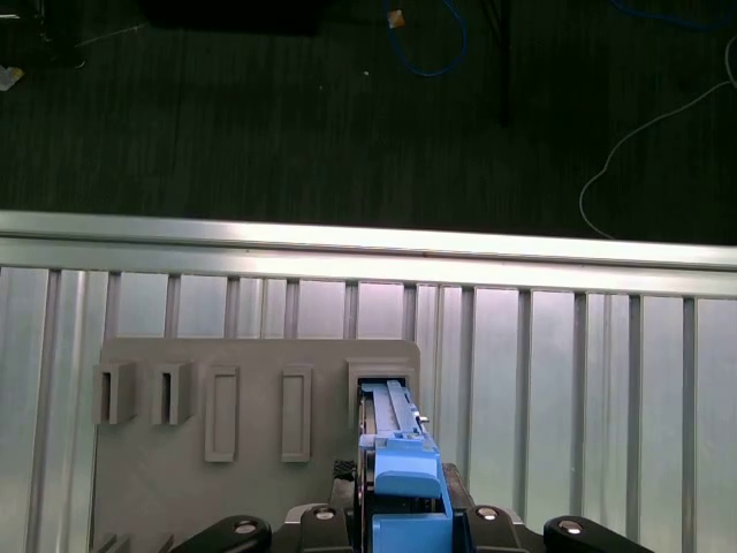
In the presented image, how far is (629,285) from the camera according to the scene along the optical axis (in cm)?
31.9

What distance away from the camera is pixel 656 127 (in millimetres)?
1185

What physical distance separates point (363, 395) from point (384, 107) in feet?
3.44

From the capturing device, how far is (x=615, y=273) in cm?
31.9

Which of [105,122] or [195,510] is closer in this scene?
[195,510]

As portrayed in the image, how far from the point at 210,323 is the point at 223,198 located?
87.6 cm

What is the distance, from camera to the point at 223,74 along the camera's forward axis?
1134 mm

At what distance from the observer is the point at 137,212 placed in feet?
3.62

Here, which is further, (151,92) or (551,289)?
(151,92)

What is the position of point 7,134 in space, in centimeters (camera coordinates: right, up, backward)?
(-88.8, 36.4, -110.6)

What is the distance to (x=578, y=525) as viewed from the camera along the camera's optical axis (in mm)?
103

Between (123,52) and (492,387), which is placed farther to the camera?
(123,52)

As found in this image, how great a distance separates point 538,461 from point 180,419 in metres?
0.24

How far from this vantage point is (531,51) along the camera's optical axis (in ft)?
3.87

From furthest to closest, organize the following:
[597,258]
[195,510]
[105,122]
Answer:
[105,122]
[597,258]
[195,510]

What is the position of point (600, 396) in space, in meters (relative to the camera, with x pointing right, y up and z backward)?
(0.161, -0.080, -0.314)

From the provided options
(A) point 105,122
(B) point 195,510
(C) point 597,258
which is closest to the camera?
(B) point 195,510

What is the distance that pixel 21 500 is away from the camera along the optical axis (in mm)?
291

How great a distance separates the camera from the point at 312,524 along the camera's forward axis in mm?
104

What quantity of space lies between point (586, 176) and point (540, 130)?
0.17 m

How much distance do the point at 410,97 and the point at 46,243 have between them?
3.335 ft

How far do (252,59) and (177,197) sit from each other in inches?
15.63

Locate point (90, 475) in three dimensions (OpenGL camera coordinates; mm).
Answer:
(-182, -126, -294)
